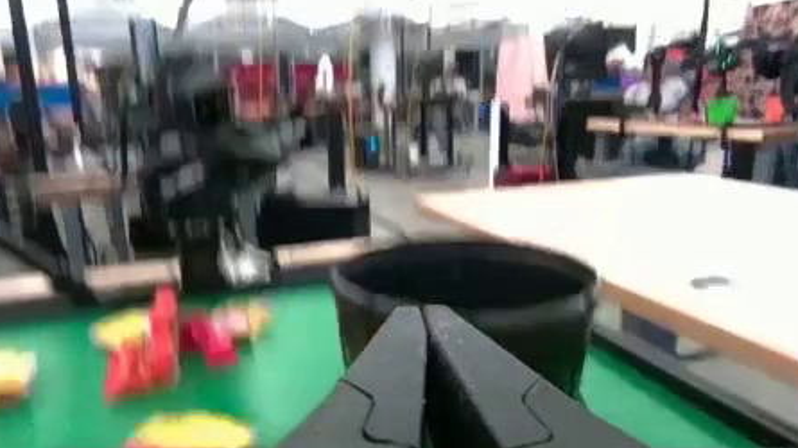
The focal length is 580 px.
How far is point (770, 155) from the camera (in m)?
2.708
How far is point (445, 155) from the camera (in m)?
5.048
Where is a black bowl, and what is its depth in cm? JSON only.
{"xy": [468, 289], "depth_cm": 46.6}
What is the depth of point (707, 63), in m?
3.105
